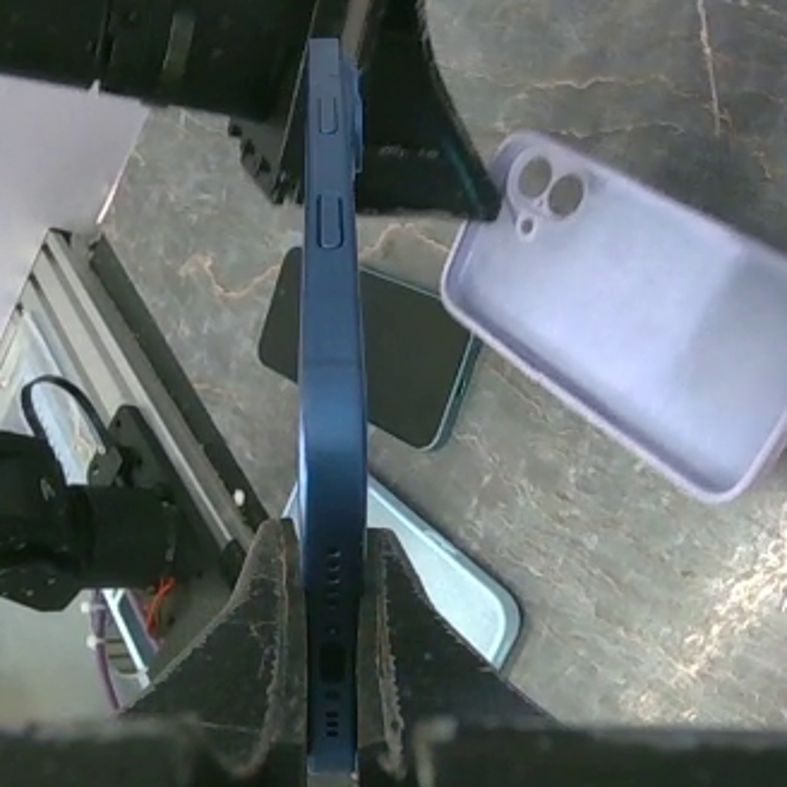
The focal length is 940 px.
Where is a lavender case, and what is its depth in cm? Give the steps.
Position in the image: (675, 329)
Endpoints: (585, 413), (693, 212)
Apparent span = sqrt((693 - 585)^2 + (413 - 212)^2) = 228 px
True span ≈ 7.5 cm
Distance from the camera = focal length * true span / apparent span = 940 * 7.5 / 228 = 30.9 cm
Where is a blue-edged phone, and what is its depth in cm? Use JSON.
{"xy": [334, 401], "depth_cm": 10.6}
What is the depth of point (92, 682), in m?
0.645
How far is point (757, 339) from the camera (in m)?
0.286
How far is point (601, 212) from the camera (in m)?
0.328
